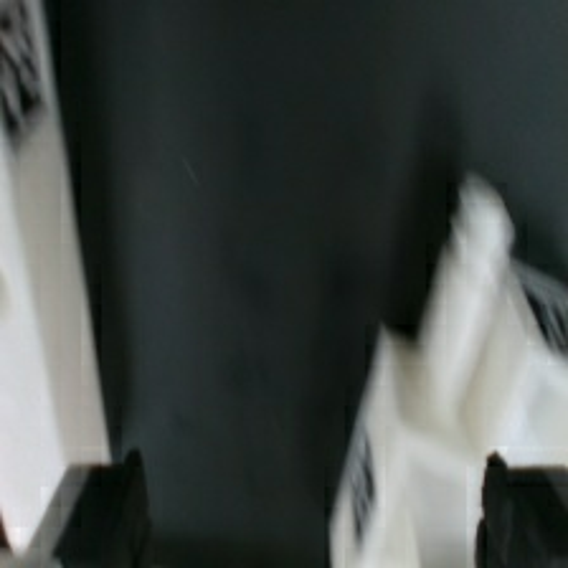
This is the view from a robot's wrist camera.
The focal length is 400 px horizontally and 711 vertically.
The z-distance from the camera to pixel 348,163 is 14.3 cm.
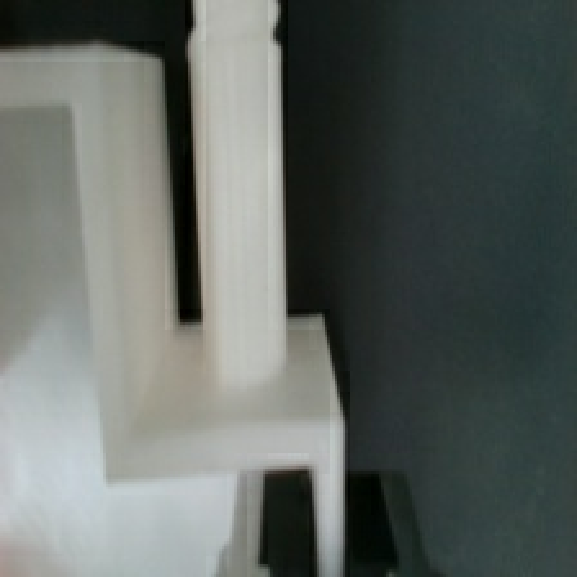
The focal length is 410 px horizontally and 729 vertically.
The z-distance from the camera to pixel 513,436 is 9.5 cm.
